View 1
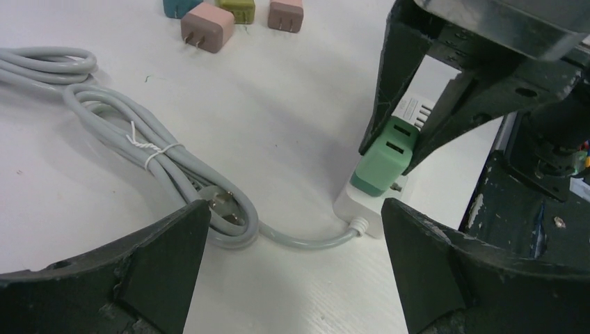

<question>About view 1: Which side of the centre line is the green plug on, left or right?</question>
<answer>Right.</answer>
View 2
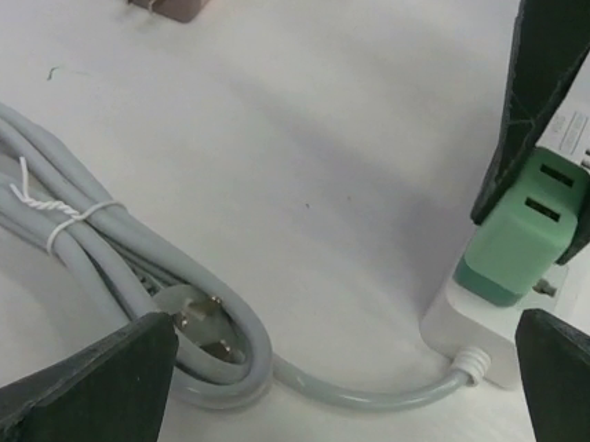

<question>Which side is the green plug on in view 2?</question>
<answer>Right.</answer>
